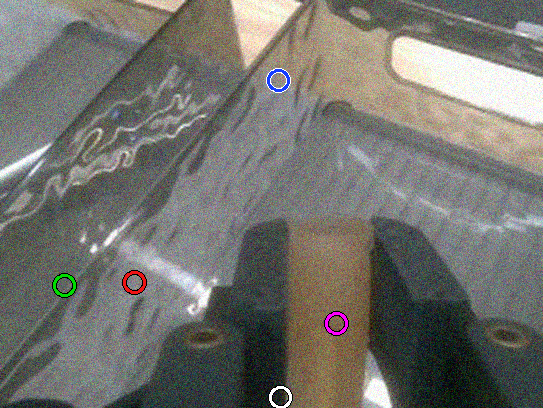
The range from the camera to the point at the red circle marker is 0.186 m.
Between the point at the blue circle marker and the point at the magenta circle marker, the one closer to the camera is the point at the magenta circle marker.
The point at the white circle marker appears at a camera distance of 0.073 m.
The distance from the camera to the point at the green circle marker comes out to 0.218 m.
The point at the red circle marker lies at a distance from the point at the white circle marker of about 0.125 m.
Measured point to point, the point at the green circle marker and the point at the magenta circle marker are 0.165 m apart.
